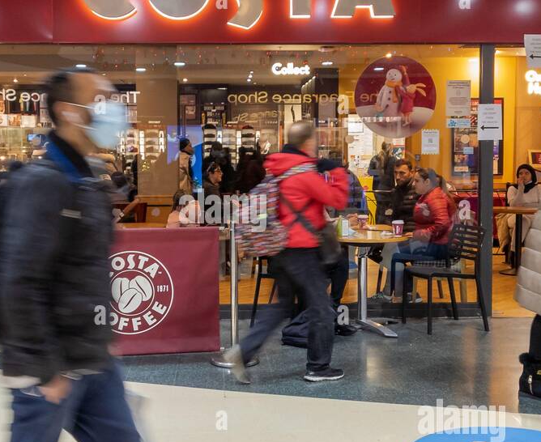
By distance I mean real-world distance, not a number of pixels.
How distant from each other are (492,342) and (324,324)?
2049 millimetres

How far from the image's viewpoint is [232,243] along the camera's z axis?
20.1 feet

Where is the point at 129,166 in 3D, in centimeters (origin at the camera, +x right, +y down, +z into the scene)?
(-136, -53, 797)

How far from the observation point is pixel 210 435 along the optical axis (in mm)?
4395

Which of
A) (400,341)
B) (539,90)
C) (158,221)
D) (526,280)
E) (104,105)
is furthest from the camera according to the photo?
(539,90)

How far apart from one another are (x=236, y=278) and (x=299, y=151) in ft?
4.81

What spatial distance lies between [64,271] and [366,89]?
6127mm

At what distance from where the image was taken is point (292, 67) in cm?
781

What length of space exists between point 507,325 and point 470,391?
2.37 meters

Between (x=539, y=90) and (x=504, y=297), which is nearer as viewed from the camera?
(x=504, y=297)

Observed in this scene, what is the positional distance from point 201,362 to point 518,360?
2.30 meters

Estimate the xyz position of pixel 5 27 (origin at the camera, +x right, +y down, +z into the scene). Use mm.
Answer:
(-2402, -1756, 7463)

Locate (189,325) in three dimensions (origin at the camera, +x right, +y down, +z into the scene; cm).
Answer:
(-60, 78, 611)

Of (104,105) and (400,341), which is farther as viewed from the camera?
(400,341)

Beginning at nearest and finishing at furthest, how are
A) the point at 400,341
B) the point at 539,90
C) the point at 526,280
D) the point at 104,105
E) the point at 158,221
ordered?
the point at 104,105, the point at 526,280, the point at 400,341, the point at 158,221, the point at 539,90

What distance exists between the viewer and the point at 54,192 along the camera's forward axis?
2.15 metres

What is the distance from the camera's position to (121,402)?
7.98 feet

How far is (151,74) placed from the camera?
7.77 m

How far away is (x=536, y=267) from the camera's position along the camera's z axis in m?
5.06

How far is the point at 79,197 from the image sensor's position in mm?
2216

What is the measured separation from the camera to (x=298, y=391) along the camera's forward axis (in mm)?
5283

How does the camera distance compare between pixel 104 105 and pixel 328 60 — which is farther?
pixel 328 60

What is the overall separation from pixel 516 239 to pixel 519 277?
20.1 feet
